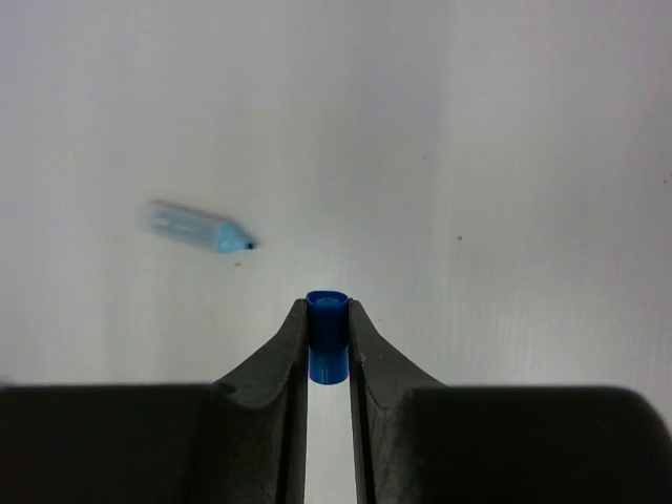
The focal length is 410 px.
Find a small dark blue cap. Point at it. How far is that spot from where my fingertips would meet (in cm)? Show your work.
Where the fingertips would meet: at (328, 310), depth ≈ 14.9 cm
Small dark blue cap: at (328, 305), depth ≈ 13.7 cm
Ahead = object depth − fingertip depth = 13.7 − 14.9 = -1.2 cm
Right of the fingertips ≈ 0.0 cm
Down from the fingertips ≈ -0.3 cm
Distance = √(ahead² + right² + down²) = √((-1.2)² + 0.0² + (-0.3)²) = 1.2 cm
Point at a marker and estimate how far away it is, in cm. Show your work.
Pixel: (196, 228)
Edges: (192, 243), (202, 212)
Apparent span = √((202 − 192)² + (243 − 212)²) = 33 px
True span ≈ 2.4 cm
Depth = focal length × true span ÷ apparent span = 410 × 2.4 ÷ 33 = 29.8 cm
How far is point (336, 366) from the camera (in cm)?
14.3
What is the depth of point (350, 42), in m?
0.273
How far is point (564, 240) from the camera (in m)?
0.243
